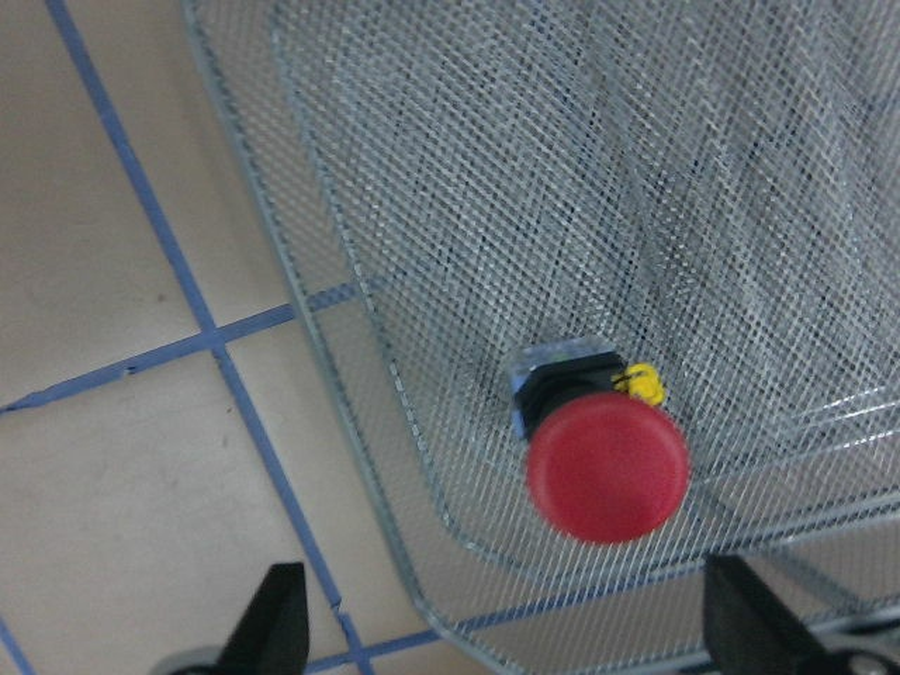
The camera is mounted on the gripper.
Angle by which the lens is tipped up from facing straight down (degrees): 16
